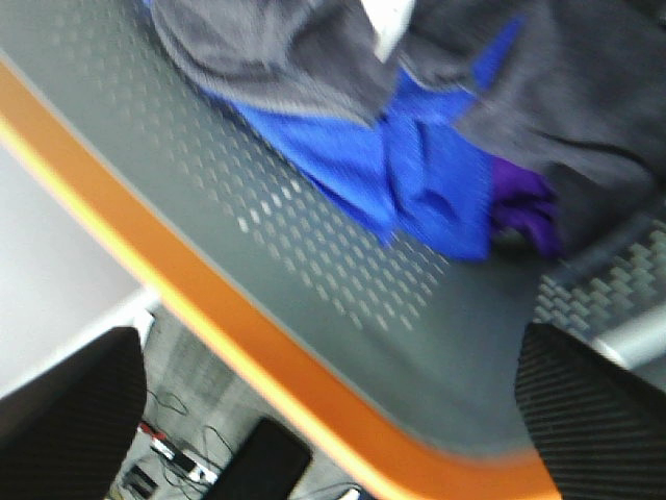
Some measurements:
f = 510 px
<question>What's the depth of the spot at pixel (x=179, y=138) in this frame?</question>
<answer>272 millimetres</answer>
<question>From this vantage point, how far off is the spot at pixel (x=646, y=377)?</question>
<answer>192 millimetres</answer>
<question>The spot at pixel (x=442, y=356) vs the spot at pixel (x=543, y=263): is the first one nearer the camera? (Y/N)</question>
<answer>Y</answer>
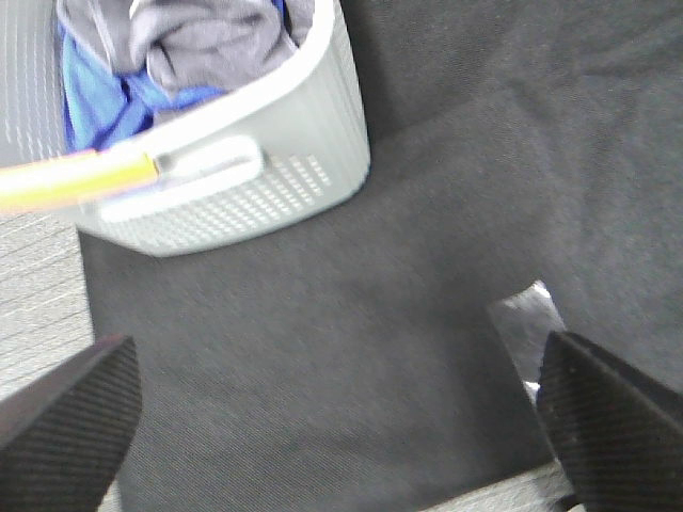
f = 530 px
<question>What's the depth of the spot at pixel (x=521, y=266) in this frame?</question>
<answer>400 millimetres</answer>
<question>From this vantage point, how far off is the spot at pixel (x=155, y=125)?</question>
<answer>444 millimetres</answer>
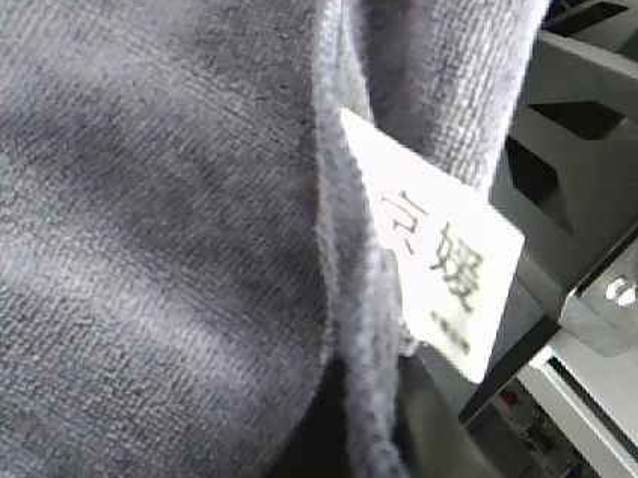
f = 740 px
<question>What's the depth of the spot at pixel (x=572, y=391) in this frame?</question>
<answer>407 millimetres</answer>
<question>From this vantage point, how far off is the spot at pixel (x=611, y=222)?</question>
<answer>248 millimetres</answer>
